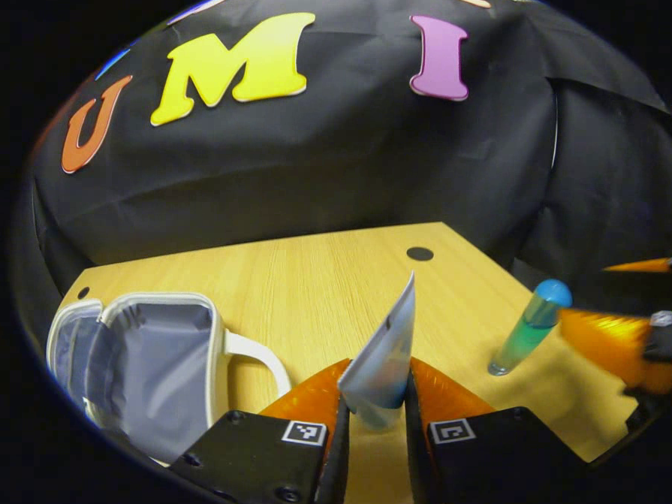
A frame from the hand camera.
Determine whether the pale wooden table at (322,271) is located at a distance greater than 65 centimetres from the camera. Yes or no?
no
